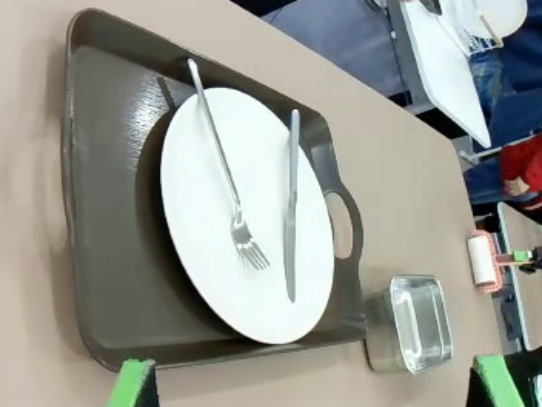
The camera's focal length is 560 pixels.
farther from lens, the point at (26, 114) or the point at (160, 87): The point at (160, 87).
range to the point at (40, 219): 37 cm.
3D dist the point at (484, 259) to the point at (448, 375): 34 cm.
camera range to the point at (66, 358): 36 cm.
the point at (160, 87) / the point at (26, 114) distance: 15 cm.
